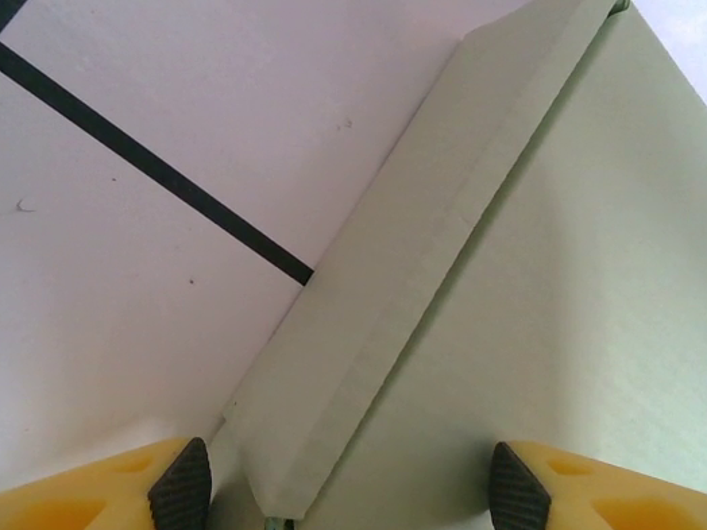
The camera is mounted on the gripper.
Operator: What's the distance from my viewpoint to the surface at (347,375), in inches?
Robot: 3.1 in
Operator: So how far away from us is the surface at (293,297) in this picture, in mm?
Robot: 113 mm
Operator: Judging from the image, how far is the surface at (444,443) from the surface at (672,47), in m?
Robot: 0.137 m
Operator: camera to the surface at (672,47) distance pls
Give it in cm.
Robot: 15.5 cm
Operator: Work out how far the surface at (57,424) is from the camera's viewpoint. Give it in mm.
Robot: 96 mm
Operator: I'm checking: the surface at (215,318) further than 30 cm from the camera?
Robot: no
